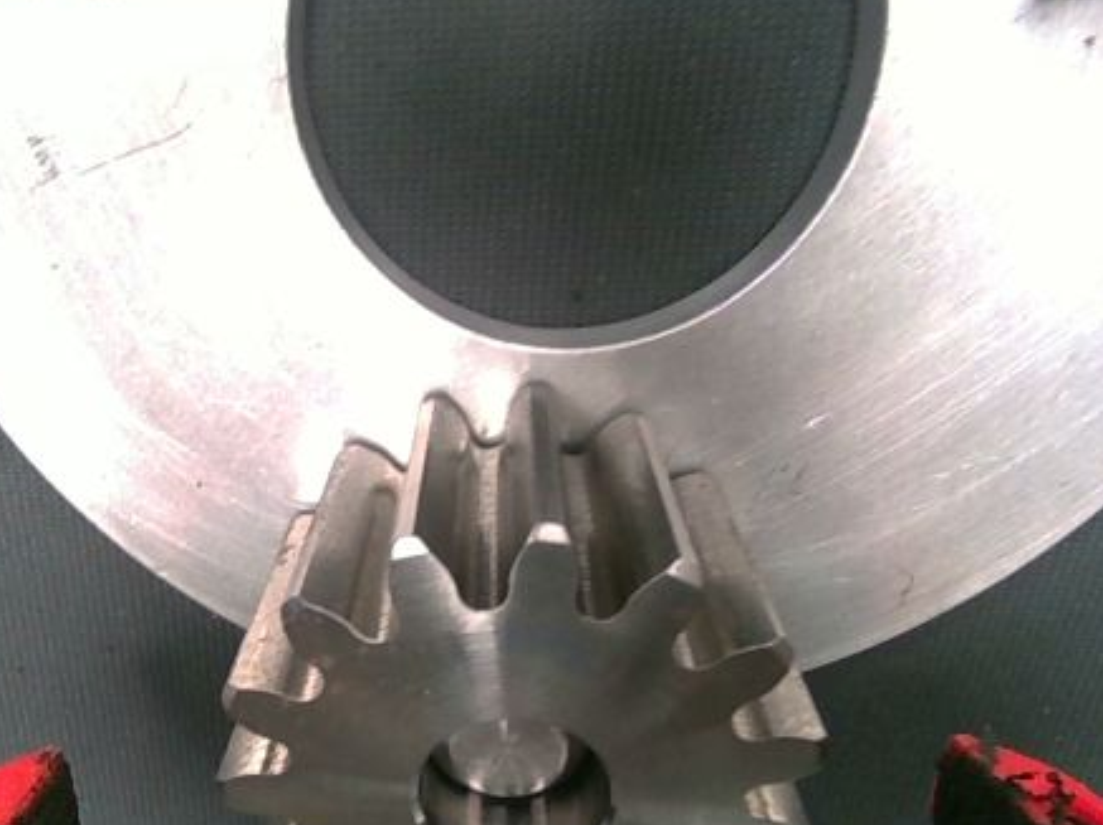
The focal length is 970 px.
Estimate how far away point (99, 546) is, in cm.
11.8
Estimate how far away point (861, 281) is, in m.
0.091
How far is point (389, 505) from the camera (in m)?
0.095
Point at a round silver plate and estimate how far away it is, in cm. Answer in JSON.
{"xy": [917, 392], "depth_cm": 9.5}
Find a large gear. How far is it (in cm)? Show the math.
Pixel: (518, 702)
Opposite edges: (258, 814), (755, 586)
Apparent size = sqrt((755 - 258)^2 + (814 - 586)^2) = 547 px
Physical size ≈ 4.7 cm
Distance = focal length * physical size / apparent size = 970 * 4.7 / 547 = 8.3 cm
